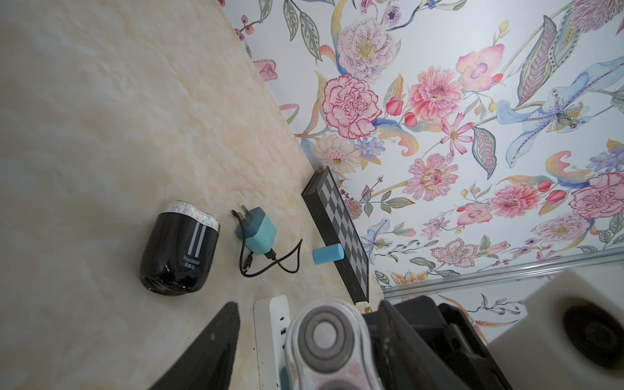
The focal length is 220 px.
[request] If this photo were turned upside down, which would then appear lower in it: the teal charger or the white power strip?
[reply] the teal charger
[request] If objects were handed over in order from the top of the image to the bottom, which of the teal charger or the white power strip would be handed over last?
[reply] the white power strip
